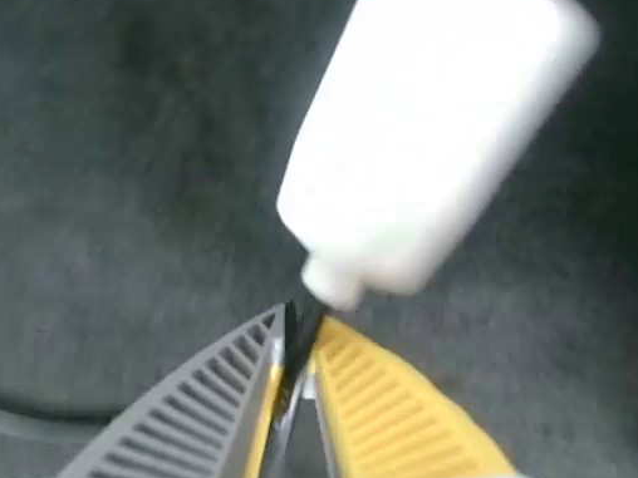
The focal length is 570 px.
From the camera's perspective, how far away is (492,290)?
0.130 meters

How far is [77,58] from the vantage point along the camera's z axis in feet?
0.419

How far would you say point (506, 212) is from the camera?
0.123 metres

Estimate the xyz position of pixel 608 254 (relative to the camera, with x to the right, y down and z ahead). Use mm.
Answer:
(62, 3, 122)

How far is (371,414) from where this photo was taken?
0.092 m

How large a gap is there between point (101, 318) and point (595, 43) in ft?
0.439

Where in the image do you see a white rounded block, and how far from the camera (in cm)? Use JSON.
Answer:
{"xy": [430, 129], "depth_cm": 8.2}

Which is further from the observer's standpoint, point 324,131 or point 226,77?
point 226,77

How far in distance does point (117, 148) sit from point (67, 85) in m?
0.017

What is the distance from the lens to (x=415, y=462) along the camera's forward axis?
0.271 feet

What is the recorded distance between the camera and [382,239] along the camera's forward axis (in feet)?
0.285

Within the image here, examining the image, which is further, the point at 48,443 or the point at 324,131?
the point at 48,443

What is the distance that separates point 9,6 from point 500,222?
0.385ft

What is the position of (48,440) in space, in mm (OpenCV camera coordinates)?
(-83, 62, 178)

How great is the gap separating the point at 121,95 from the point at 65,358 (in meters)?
0.079

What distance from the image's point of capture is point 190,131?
129 mm

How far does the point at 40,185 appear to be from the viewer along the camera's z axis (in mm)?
142

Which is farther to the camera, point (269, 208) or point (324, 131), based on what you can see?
point (269, 208)
